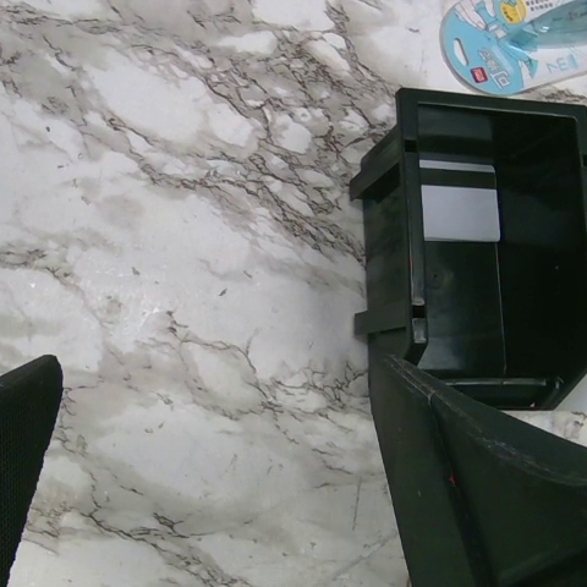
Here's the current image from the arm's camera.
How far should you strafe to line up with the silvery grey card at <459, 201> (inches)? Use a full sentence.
The off-center distance of the silvery grey card at <459, 201> from the gripper centerline is 6.3 inches to the right.
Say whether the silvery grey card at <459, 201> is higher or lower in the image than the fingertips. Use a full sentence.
The silvery grey card at <459, 201> is higher in the image.
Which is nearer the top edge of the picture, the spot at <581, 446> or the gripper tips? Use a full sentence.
The gripper tips are nearer the top of the picture than the spot at <581, 446>.
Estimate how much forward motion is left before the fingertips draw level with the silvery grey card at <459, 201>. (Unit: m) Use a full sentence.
Measured along the approach axis, the fingertips are short of the silvery grey card at <459, 201> by 0.202 metres.
